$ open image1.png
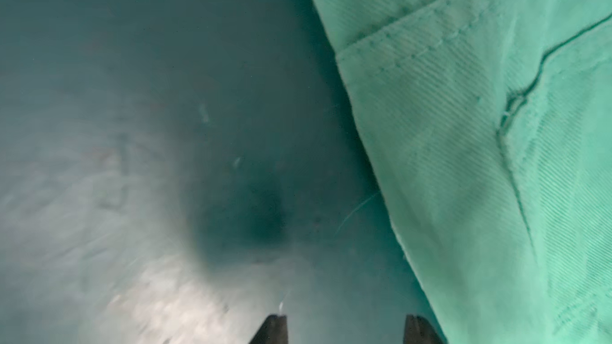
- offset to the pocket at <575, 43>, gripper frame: right by 8.4 cm, up by 7.6 cm and forward by 5.7 cm
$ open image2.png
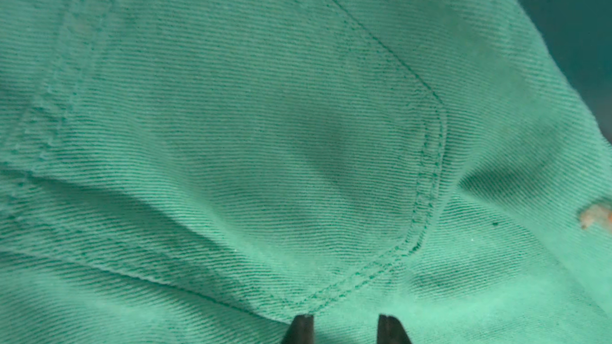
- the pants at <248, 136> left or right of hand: left
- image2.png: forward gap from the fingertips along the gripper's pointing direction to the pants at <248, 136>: 4.5 cm
